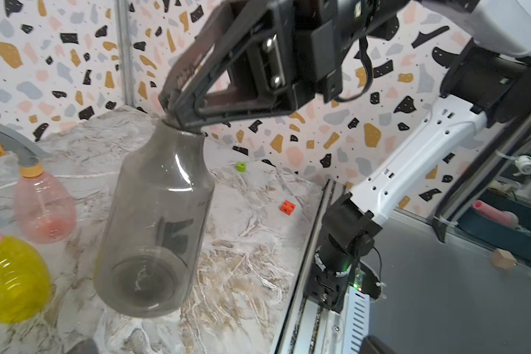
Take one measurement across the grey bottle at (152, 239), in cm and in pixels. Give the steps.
Real size: about 13.7 cm
Edge pixels: (137, 316), (174, 128)
Apparent size = sqrt((174 - 137)^2 + (316 - 128)^2) = 192 px
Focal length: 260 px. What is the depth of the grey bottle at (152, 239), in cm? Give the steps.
Depth = focal length * real size / apparent size = 260 * 13.7 / 192 = 18.6 cm
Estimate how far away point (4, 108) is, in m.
0.613
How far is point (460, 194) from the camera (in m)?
0.615
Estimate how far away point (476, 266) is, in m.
0.635
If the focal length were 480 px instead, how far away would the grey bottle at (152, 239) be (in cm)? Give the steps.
Depth = focal length * real size / apparent size = 480 * 13.7 / 192 = 34.2 cm
